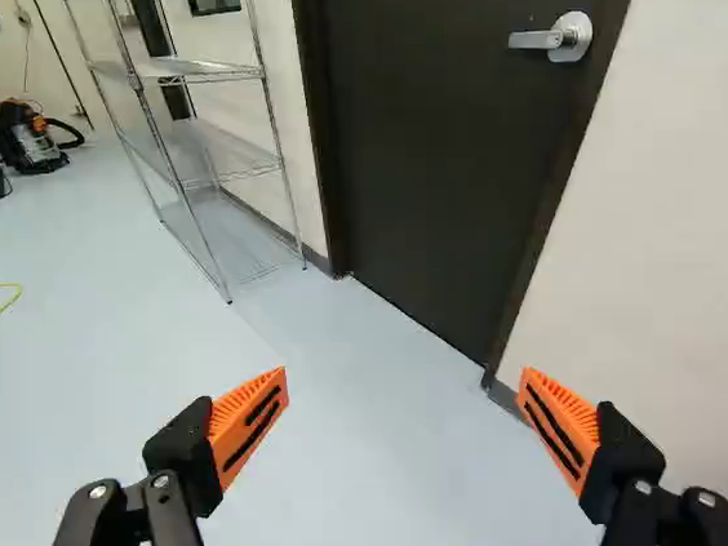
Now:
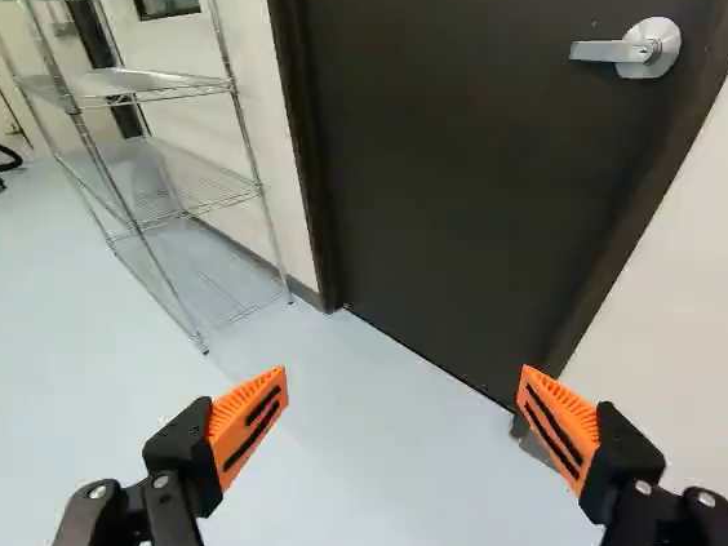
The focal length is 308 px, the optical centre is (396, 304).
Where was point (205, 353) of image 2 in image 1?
[230, 302]
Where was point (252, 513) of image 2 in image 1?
hidden
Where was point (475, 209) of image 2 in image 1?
[450, 178]
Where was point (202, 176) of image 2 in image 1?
[235, 152]
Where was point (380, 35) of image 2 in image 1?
[377, 30]
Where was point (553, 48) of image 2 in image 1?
[496, 38]
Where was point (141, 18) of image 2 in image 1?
[193, 14]
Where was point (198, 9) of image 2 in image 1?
[239, 7]
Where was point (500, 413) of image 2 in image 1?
[473, 368]
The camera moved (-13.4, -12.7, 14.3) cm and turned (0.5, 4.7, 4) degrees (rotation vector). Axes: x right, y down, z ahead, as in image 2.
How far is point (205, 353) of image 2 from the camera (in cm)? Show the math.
In image 1: (230, 302)
Lens distortion: small
With the camera's turn undone = (230, 302) rotated by (-0.5, -4.7, -4) degrees = (196, 318)
Disparity in y = 318 - 353 = -35 px
Pixels from centre = 318 - 304 = 14 px
Depth = (focal length * move down - pixels from centre * move ahead) / disparity = (308 * (-12.7) - 14 * 14.3) / (-35) = (-3911.6 - 200.2) / (-35) = -4111.8 / (-35) = 117.5 cm
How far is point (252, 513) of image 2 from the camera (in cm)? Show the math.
In image 1: hidden, so can't triangulate
Depth by eye ≈ 79.6 cm
